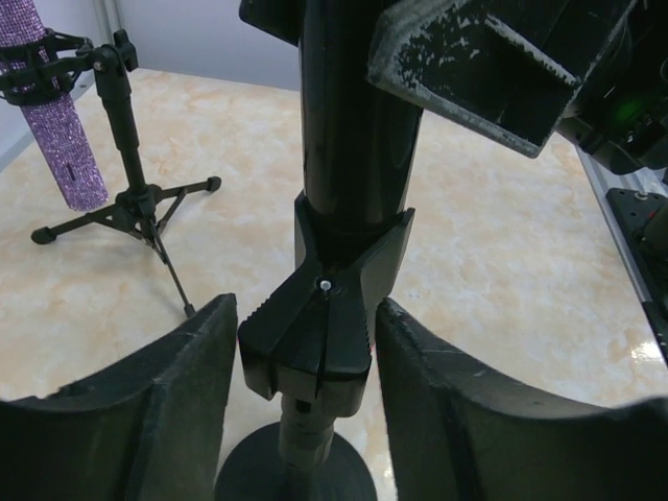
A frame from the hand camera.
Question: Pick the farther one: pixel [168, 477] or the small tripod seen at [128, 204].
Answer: the small tripod seen at [128, 204]

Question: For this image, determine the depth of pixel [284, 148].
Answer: around 580 mm

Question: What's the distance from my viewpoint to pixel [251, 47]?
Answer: around 721 mm

